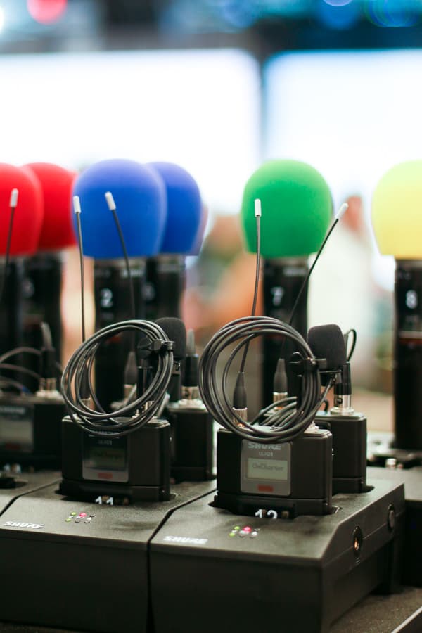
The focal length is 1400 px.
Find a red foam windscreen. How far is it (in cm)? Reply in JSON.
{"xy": [55, 205], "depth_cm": 134.5}
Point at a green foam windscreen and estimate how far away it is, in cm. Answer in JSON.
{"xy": [286, 209], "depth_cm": 121.7}
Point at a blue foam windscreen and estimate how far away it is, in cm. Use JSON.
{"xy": [129, 209], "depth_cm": 119.6}
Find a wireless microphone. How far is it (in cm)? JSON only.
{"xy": [109, 254], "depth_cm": 122.2}
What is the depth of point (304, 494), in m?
1.004
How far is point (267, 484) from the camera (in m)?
1.011
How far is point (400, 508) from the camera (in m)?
1.099
